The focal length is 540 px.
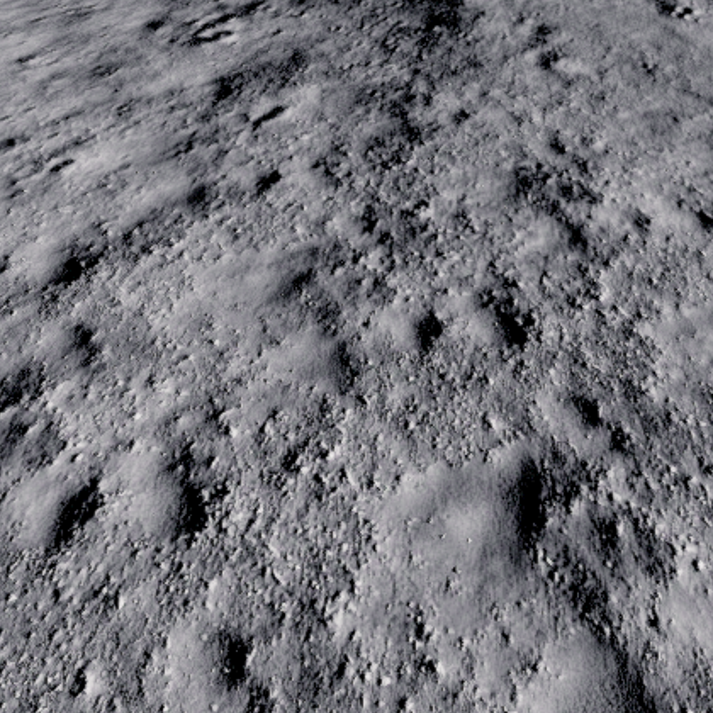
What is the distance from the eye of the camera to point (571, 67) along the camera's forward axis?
39.0ft

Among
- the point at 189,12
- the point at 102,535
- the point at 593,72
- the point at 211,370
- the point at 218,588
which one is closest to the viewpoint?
the point at 218,588

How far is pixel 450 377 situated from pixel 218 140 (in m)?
6.54

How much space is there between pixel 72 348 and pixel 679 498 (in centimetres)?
666

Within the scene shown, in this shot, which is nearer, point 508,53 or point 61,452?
point 61,452

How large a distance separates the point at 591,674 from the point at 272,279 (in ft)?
17.9

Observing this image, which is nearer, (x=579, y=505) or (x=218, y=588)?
(x=218, y=588)

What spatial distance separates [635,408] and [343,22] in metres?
12.5

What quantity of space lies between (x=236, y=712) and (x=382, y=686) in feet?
3.53

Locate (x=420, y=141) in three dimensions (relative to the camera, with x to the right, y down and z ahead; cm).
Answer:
(116, -389, 970)

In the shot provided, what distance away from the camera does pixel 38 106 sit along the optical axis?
1068 centimetres

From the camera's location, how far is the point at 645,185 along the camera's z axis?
8709 mm

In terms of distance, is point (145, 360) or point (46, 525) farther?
point (145, 360)

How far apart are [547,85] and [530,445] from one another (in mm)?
9086

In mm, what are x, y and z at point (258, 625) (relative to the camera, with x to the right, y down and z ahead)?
(-772, 2144, 4411)

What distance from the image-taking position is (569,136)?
9828mm

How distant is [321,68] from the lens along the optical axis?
11.8 metres

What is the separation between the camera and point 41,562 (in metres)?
4.77

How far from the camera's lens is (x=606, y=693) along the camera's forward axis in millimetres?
4054

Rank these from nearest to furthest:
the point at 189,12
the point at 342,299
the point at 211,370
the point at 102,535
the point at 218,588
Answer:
the point at 218,588, the point at 102,535, the point at 211,370, the point at 342,299, the point at 189,12

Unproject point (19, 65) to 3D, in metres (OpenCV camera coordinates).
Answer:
(-7.37, -6.40, 12.04)

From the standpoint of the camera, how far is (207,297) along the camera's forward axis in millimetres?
6985

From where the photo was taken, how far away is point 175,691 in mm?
4119
